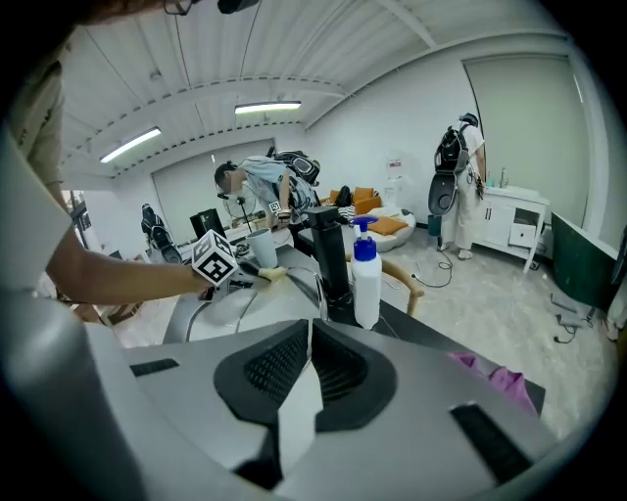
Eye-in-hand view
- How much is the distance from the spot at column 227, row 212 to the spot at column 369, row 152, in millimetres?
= 3832
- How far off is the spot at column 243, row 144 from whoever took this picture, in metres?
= 3.369
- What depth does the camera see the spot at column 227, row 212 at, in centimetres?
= 371.5
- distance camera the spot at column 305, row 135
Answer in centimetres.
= 391.0
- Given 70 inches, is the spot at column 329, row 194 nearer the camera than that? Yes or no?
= No
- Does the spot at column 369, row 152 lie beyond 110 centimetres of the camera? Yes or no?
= Yes
